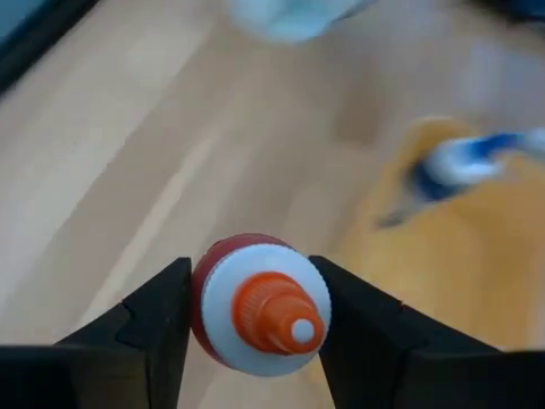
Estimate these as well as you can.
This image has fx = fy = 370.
Euclidean distance the white cap at (218, 324) to the small red food coloring bottle at (261, 306) (millimetres) = 12
width (the white cap at (218, 324)) (millimetres) = 28
the small red food coloring bottle at (261, 306) observed depth (millimetres) = 70
